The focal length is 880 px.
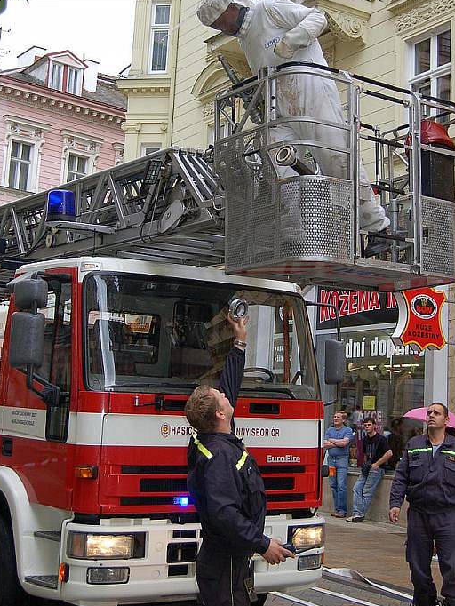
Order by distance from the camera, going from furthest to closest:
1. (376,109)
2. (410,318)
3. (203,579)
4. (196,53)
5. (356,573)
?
(196,53)
(376,109)
(410,318)
(356,573)
(203,579)

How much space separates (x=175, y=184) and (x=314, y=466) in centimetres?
242

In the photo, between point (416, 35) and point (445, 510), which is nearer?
point (445, 510)

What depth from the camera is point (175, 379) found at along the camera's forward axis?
6034 mm

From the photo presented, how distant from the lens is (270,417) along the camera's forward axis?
6.31 metres

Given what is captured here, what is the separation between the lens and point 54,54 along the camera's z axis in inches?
1395

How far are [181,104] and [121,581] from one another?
1655cm

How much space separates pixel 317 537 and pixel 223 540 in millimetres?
2103

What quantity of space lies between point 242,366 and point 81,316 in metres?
1.15

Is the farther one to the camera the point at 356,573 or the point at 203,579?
the point at 356,573

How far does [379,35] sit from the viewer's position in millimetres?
15334

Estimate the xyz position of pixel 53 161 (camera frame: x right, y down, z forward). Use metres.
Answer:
(-6.44, -5.25, 32.72)

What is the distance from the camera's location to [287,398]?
648cm

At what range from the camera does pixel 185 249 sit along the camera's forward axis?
7.18m

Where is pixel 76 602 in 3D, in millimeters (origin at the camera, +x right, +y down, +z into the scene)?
(-935, 1863, 5471)

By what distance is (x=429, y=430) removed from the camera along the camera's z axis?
728cm

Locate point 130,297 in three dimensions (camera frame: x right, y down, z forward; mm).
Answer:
(-676, -40, 6127)

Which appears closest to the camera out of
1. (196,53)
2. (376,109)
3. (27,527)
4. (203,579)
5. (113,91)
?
(203,579)

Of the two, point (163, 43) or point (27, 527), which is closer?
point (27, 527)

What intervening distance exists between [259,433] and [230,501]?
1826mm

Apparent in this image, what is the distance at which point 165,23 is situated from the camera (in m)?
22.6

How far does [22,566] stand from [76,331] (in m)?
1.57

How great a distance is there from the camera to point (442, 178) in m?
6.41
